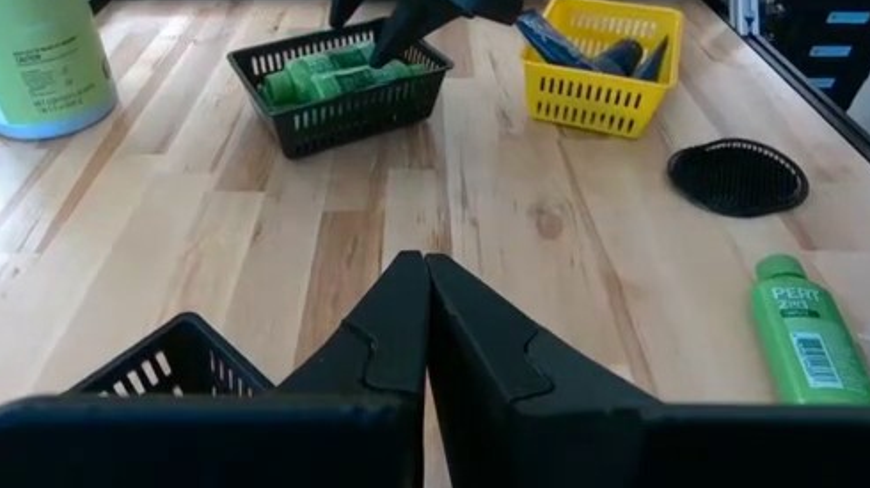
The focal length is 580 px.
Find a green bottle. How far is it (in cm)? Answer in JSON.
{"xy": [819, 371], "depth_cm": 26.3}
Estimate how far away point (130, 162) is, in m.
0.452
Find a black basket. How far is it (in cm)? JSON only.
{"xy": [386, 107], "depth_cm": 45.1}
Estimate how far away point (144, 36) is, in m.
0.638
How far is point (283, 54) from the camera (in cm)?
49.3
